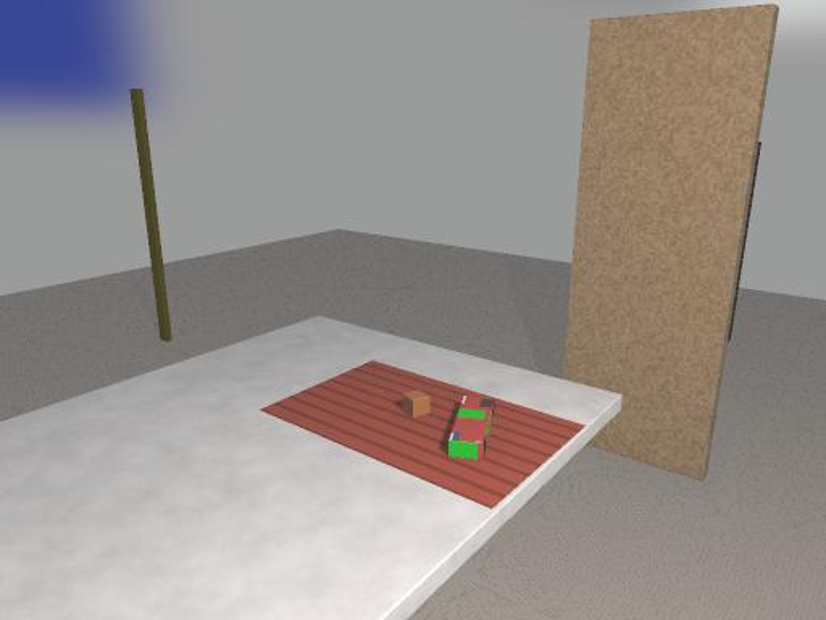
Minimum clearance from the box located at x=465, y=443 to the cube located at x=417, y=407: 4.9 centimetres
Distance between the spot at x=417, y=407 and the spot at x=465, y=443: 13.6 centimetres
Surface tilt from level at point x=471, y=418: 0°
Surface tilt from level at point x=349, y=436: 0°
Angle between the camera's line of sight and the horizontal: 17°
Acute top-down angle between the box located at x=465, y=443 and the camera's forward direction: 12°
